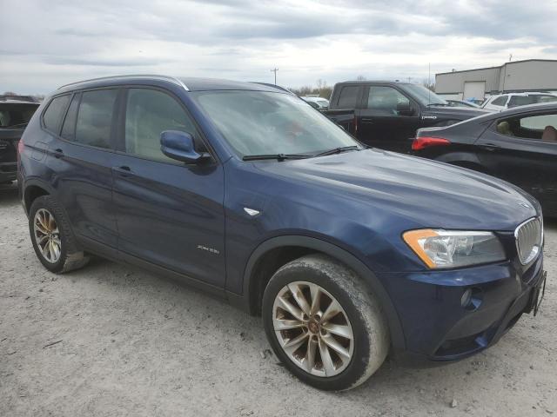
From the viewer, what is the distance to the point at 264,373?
2758 millimetres

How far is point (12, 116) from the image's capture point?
7.43 metres

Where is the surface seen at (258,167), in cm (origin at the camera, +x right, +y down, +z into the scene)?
(-12, -24, 274)

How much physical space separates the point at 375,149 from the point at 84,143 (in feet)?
7.74

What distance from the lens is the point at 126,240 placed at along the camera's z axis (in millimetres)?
3396

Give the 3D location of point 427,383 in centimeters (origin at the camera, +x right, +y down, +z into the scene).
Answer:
(85, 100, 264)

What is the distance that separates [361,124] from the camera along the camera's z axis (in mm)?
8852

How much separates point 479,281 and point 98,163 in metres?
2.76

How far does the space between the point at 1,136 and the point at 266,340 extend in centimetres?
612

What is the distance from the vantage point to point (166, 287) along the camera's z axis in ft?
13.1

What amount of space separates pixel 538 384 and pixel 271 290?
1583 millimetres

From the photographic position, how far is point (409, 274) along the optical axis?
213cm

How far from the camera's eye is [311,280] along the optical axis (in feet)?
7.88

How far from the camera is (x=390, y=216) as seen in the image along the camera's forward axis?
7.30 feet

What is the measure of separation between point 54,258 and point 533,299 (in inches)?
152

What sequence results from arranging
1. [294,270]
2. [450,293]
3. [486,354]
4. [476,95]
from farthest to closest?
1. [476,95]
2. [486,354]
3. [294,270]
4. [450,293]

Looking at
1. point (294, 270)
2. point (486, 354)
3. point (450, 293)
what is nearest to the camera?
point (450, 293)

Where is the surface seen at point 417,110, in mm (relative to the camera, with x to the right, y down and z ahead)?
(2477, -1747, 8266)

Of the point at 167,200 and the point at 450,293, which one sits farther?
the point at 167,200

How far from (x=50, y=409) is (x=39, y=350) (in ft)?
2.25

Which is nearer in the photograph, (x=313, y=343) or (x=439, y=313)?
(x=439, y=313)

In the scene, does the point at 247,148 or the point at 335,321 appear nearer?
the point at 335,321

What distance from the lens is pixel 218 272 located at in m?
2.85
